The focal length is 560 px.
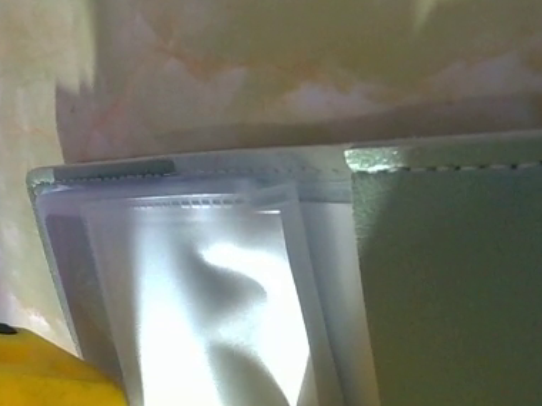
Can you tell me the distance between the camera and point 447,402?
6.7 cm

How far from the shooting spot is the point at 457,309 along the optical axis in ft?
0.207

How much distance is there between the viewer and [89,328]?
121mm

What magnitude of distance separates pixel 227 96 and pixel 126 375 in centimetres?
6.5

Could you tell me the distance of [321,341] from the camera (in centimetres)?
8.0

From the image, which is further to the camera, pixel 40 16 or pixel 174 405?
pixel 40 16

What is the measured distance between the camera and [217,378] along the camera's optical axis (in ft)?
0.324

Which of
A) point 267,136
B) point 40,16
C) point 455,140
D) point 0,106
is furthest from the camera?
point 0,106

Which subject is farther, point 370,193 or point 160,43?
point 160,43

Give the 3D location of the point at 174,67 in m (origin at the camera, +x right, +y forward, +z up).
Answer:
(-0.017, 0.099, 0.023)

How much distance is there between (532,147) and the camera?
54mm

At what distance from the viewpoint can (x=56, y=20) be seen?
125 mm

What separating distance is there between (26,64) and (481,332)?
0.127 meters

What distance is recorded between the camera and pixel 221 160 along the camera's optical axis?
0.305 ft

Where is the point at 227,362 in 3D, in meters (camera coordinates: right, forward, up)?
(-0.008, 0.096, -0.028)

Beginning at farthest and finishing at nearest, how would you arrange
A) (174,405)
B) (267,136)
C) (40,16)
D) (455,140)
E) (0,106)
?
(0,106), (40,16), (174,405), (267,136), (455,140)

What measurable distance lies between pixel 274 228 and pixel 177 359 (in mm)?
40

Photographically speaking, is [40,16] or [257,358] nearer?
[257,358]

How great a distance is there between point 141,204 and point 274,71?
34 mm

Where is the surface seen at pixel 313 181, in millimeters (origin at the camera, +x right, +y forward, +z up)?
(6, 76, 3)

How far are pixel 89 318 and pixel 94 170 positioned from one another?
0.105 feet

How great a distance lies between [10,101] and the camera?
6.16 inches
